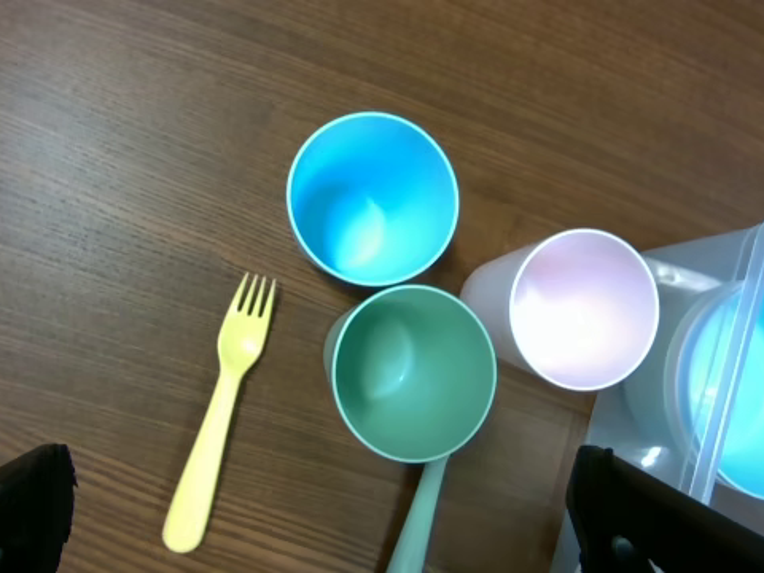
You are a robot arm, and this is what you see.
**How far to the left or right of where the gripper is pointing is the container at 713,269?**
20.2cm right

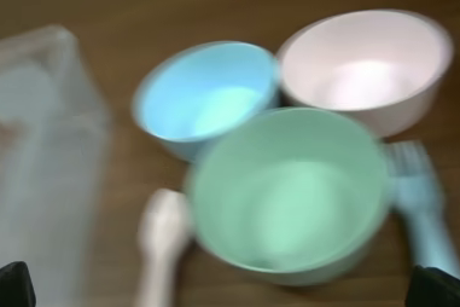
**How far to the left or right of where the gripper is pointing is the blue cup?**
2.4cm left

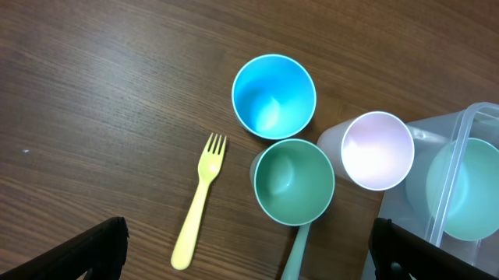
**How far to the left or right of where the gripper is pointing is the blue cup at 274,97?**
3.0cm right

